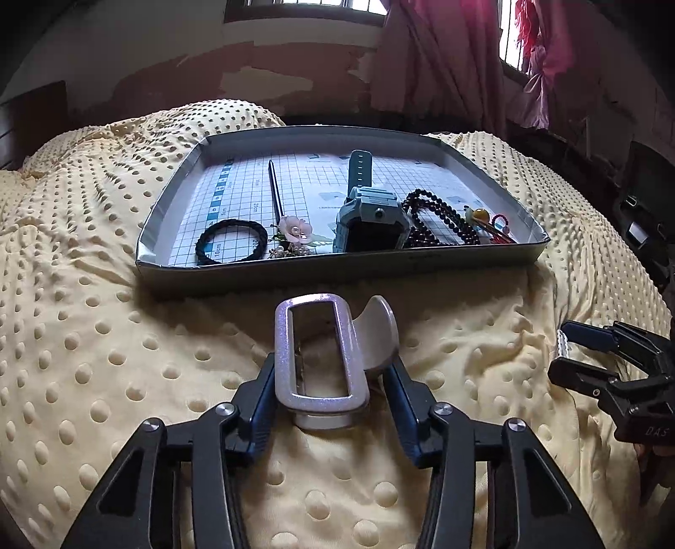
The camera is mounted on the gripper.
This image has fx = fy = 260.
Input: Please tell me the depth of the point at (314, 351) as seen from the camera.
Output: 132 mm
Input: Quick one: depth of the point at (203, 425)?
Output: 66 mm
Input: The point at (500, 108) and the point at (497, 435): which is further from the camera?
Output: The point at (500, 108)
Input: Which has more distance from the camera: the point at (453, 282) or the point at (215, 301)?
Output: The point at (453, 282)
